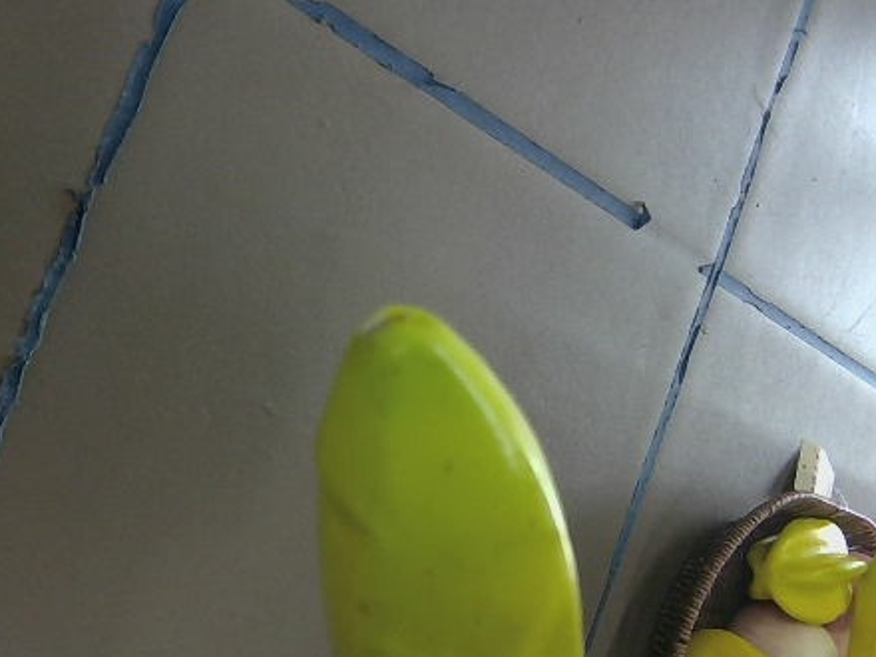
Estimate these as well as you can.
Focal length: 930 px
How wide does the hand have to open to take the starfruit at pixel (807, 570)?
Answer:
74 mm.
